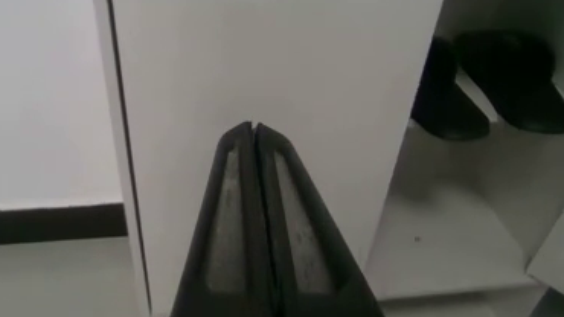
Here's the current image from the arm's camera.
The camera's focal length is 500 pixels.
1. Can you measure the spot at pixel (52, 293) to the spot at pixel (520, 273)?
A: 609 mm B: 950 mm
A
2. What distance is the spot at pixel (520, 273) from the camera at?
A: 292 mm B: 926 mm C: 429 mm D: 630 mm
D
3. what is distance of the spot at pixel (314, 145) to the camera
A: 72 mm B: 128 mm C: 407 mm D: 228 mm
C
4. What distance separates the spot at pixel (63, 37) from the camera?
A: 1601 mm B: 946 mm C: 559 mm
C
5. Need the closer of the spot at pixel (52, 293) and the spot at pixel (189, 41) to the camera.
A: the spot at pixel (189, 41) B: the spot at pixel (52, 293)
A
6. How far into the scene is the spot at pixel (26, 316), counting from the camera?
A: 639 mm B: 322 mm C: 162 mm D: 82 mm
A
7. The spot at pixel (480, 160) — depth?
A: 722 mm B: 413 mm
A
